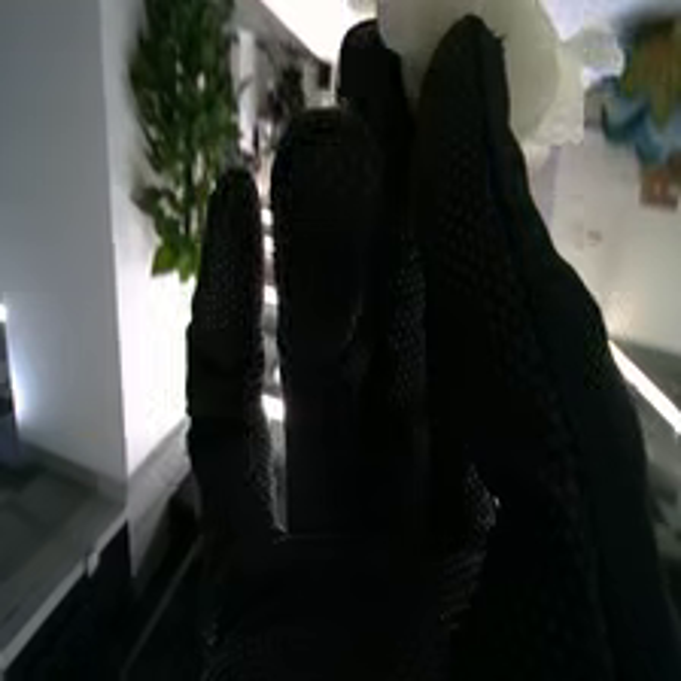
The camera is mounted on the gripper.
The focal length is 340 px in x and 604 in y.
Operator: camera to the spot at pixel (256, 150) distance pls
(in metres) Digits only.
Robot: 3.181
